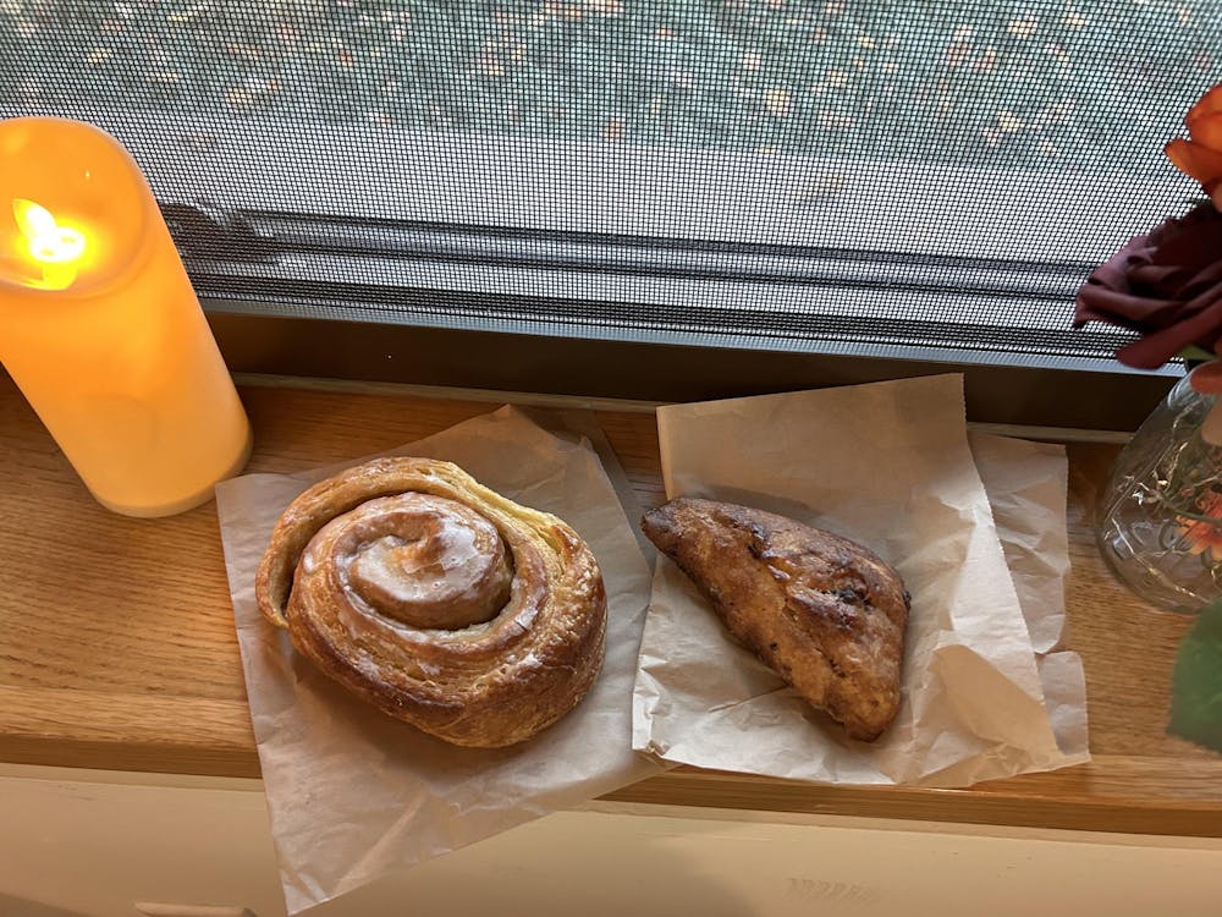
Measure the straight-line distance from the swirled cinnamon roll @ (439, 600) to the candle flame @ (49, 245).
16.6 cm
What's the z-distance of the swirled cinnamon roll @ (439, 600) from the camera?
52.7 cm
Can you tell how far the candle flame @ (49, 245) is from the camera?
50.7 cm
